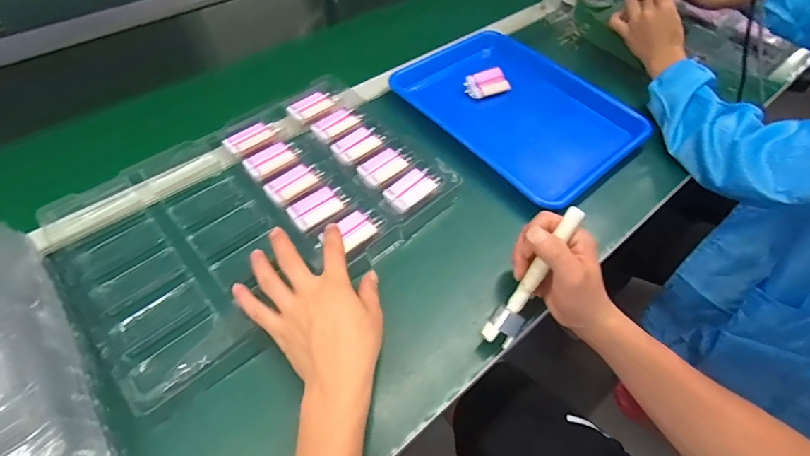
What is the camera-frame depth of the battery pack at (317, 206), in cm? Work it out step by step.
Edges: (295, 224), (345, 195)
Real span parallel to the image plane ≈ 7.0 cm
Span in the image = √((345 − 295)² + (224 − 195)²) = 58 px
Focal length ≈ 440 px
Depth = focal length × real span ÷ span in the image = 440 × 7.0 ÷ 58 = 53.1 cm
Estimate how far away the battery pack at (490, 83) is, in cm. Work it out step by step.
Edges: (464, 91), (506, 78)
Real span parallel to the image plane ≈ 6.8 cm
Span in the image = √((506 − 464)² + (91 − 78)²) = 44 px
Depth = focal length × real span ÷ span in the image = 440 × 6.8 ÷ 44 = 68.0 cm
